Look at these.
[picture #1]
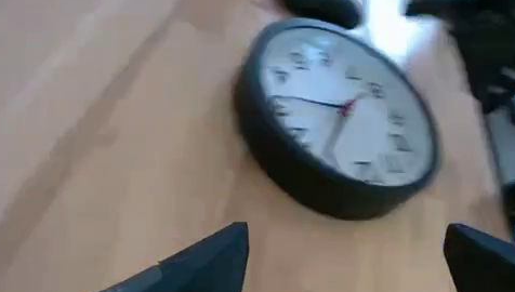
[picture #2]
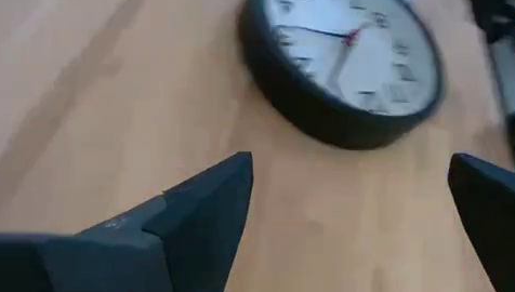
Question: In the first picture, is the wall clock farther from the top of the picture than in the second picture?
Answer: yes

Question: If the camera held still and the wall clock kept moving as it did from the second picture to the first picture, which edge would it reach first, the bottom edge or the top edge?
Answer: the bottom edge

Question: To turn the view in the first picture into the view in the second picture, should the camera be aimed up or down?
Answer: down

